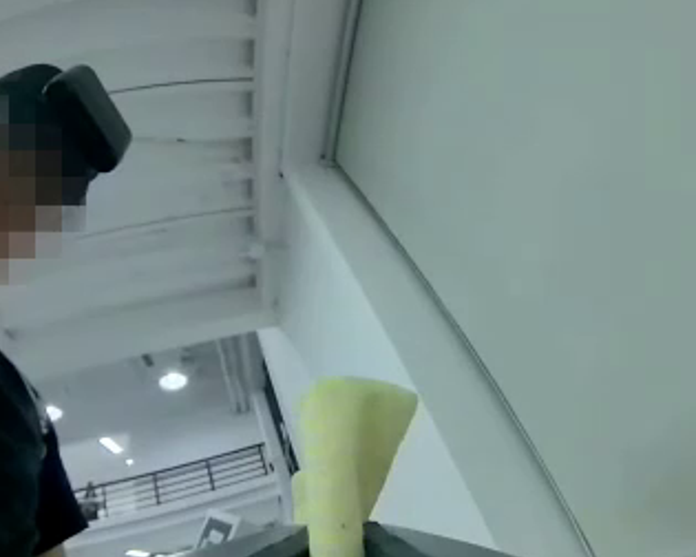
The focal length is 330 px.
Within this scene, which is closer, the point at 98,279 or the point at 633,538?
the point at 633,538

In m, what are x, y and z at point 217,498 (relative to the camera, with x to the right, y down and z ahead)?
(-2.517, 4.053, 5.140)

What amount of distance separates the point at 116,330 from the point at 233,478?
511.0cm

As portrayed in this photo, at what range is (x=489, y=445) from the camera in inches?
26.24

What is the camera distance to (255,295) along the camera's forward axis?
2307mm

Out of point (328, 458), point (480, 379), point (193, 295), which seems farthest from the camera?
point (193, 295)

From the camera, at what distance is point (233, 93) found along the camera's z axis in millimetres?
1538

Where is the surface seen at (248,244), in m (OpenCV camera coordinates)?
(-0.636, -0.234, 2.149)

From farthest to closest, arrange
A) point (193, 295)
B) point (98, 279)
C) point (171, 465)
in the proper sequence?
1. point (171, 465)
2. point (193, 295)
3. point (98, 279)

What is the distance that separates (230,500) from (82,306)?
521.1 centimetres

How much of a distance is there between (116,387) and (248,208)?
516.4cm

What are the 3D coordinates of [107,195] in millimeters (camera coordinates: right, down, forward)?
(-1232, -488, 1554)

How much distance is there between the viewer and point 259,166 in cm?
166.4

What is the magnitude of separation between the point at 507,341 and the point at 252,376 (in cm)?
596.2

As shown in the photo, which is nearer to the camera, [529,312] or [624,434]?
[624,434]

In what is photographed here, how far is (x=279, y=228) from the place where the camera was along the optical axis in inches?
73.97

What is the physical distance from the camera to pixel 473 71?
0.758m

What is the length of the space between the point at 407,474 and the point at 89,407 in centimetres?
660.5

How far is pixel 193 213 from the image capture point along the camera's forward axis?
185.8cm

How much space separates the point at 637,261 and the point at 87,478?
7.809m

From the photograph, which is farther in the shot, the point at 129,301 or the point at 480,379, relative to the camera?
the point at 129,301

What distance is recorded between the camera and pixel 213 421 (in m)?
6.233

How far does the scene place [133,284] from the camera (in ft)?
6.422
